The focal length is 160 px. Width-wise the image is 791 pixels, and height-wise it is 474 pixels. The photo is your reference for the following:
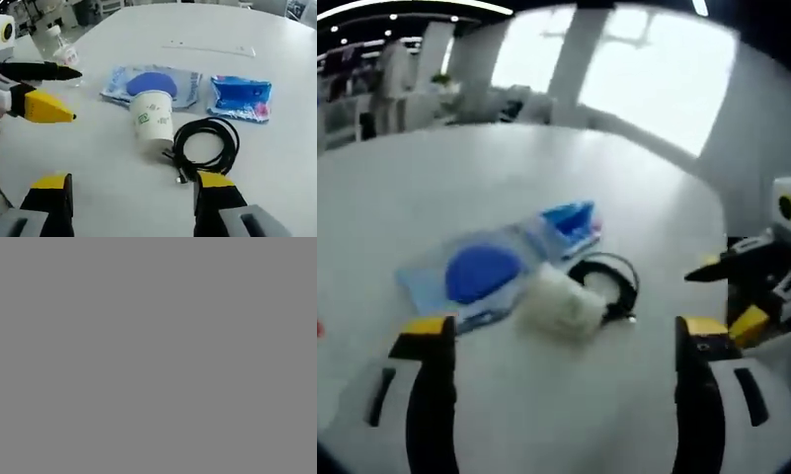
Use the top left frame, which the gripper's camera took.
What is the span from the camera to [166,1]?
1.88 metres

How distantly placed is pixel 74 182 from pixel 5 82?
19.7cm

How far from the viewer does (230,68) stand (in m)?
0.36

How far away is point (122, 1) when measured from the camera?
7.117 ft

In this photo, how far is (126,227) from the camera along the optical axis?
18.5 cm

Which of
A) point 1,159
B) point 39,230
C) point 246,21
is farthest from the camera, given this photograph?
point 246,21

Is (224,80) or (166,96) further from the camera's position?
(224,80)

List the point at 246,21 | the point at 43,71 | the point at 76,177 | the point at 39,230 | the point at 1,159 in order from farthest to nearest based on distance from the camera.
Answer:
the point at 246,21, the point at 1,159, the point at 76,177, the point at 43,71, the point at 39,230

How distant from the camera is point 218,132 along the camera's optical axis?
0.847 ft

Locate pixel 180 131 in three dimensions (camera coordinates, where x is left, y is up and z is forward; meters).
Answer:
(-0.037, -0.022, 0.269)

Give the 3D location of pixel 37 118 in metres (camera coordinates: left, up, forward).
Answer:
(0.102, -0.002, 0.110)

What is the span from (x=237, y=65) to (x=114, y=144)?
34.7cm

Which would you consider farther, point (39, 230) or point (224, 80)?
point (224, 80)

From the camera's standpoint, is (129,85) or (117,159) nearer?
(117,159)

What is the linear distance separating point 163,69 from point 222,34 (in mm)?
302

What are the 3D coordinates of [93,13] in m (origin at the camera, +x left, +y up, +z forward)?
(1.291, 2.235, 2.708)

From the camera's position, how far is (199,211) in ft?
0.27

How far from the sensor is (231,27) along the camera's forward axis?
51.6 cm

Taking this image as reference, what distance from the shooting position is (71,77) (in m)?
0.23

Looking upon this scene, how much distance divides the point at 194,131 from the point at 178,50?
27.9cm

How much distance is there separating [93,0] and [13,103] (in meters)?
3.56

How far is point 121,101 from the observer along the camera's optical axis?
12.73 inches

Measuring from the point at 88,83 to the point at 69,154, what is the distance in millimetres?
209
